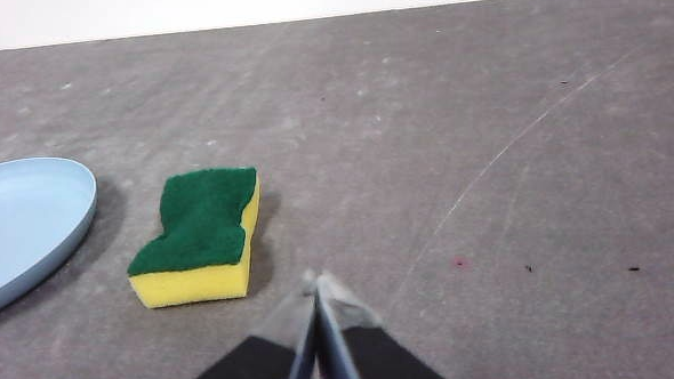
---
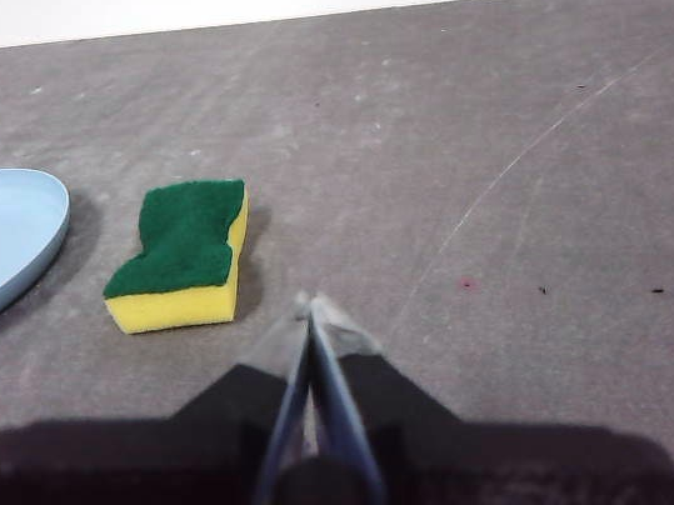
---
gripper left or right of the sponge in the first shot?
right
